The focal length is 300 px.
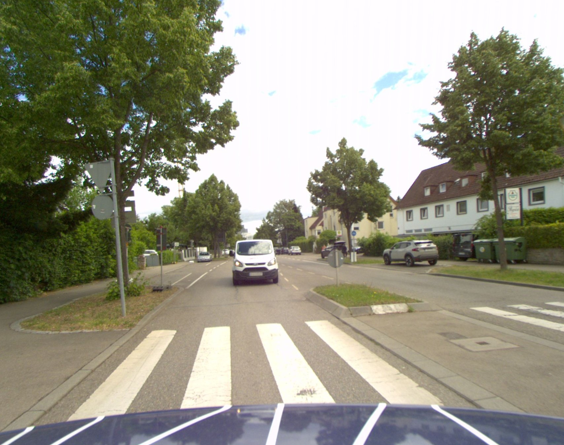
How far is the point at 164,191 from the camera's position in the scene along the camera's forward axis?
40.9 feet

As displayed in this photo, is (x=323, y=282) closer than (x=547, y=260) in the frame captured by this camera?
Yes

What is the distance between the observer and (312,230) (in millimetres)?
76594

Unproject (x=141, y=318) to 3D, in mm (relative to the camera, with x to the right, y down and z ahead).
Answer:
(-3401, 2347, 7088)

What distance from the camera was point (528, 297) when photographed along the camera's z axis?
821 cm

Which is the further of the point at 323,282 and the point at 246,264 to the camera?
the point at 323,282

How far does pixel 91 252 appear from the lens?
48.8ft

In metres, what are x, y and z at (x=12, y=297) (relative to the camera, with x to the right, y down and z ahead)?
(-8.53, 2.41, 9.30)

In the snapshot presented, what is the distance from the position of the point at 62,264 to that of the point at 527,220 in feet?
78.7

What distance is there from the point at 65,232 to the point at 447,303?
12.8 metres

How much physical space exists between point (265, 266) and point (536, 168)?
10.9 m

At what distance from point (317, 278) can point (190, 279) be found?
7.44m

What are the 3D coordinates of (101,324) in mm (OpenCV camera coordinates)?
(-4125, 2348, 6640)

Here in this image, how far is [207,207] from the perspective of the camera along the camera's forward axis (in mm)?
46314

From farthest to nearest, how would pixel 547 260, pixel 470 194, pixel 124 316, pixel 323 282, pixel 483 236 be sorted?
pixel 470 194, pixel 483 236, pixel 547 260, pixel 323 282, pixel 124 316

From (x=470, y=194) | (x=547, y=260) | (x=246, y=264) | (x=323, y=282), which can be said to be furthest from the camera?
(x=470, y=194)

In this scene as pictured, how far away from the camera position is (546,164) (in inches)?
436

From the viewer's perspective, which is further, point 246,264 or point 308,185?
point 308,185

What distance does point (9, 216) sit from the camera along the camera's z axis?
9.57 m

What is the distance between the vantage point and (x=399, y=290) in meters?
10.3

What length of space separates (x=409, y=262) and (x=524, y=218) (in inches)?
252

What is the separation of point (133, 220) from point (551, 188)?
30780 mm

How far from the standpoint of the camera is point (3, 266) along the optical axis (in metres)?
9.10
